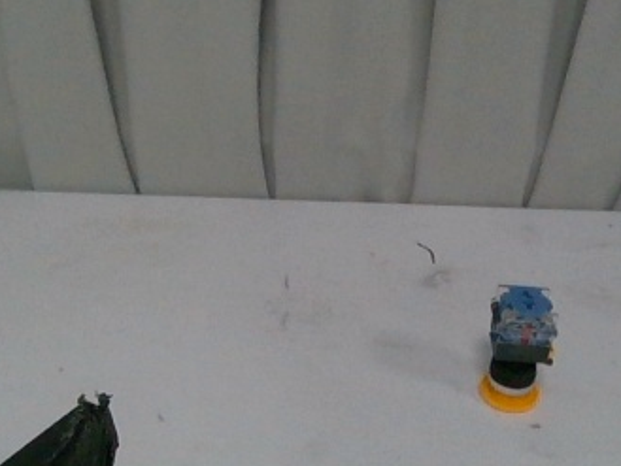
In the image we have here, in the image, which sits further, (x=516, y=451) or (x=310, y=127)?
(x=310, y=127)

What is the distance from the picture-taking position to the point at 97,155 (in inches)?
27.05

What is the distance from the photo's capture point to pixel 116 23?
0.62 metres

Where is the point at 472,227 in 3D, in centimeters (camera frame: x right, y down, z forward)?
(14.6, -0.5, 67.2)

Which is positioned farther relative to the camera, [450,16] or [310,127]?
[310,127]

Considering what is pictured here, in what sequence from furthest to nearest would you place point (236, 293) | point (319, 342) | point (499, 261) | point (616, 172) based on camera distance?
point (616, 172) > point (499, 261) > point (236, 293) > point (319, 342)

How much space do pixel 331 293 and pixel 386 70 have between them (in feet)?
0.63

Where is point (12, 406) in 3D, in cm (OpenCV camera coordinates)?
(-18.4, 10.8, 47.0)

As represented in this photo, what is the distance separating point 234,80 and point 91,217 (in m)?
0.18

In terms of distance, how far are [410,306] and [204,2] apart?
0.934ft

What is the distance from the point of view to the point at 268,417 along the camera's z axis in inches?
18.23

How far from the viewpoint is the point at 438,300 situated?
57.2 centimetres

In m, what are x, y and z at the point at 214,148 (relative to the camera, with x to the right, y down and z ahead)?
(-0.085, -0.075, 0.675)

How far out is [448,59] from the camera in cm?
60.8

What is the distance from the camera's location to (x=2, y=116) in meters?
0.68

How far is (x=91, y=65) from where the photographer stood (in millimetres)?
631

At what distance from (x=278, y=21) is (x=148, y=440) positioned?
0.34 metres

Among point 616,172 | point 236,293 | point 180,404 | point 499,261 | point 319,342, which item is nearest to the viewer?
point 180,404

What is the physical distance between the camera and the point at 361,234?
2.161 ft

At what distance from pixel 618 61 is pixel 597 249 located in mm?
159

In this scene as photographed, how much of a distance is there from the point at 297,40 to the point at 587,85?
24.3 centimetres

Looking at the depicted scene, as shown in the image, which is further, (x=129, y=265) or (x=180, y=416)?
(x=129, y=265)

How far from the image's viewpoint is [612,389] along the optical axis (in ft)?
1.60
